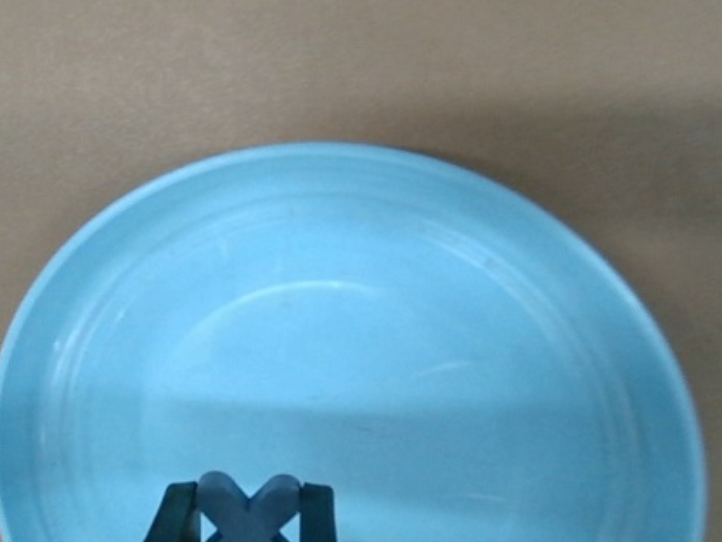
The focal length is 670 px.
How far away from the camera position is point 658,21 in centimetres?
17.9

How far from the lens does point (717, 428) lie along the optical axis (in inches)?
7.89

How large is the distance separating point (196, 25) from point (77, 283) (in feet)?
0.261

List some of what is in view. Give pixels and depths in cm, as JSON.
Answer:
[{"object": "blue plate", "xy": [75, 340], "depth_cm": 19.3}]

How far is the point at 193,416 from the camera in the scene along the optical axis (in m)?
0.204

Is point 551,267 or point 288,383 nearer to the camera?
point 551,267

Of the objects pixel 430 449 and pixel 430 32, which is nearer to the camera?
pixel 430 32

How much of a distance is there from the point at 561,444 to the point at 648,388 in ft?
0.110

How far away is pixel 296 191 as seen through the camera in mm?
181

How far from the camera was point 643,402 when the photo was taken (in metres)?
0.180

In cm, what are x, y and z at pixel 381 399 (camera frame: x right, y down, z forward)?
(0.6, 3.8, 20.0)

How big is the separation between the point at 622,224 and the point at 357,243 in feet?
0.235

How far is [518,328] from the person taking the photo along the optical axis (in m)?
0.192

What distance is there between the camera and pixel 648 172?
18.7cm

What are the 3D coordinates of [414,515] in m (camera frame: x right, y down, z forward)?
(0.016, 0.075, 0.207)

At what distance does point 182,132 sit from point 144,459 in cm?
10.4

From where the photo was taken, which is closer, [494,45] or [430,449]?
[494,45]

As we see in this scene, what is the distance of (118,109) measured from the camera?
0.191 metres
